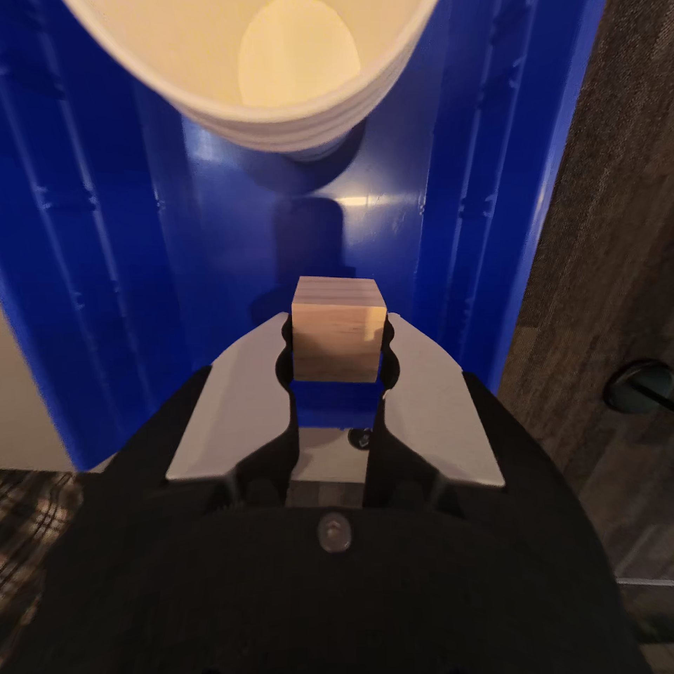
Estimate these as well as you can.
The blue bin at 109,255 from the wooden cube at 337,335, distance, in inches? 5.6 in
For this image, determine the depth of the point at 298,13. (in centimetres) 13.2 cm
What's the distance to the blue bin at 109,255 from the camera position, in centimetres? 15.9 cm
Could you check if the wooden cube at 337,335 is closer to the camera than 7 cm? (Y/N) N
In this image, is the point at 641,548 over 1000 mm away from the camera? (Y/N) Y
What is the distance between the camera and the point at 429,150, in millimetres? 181 mm
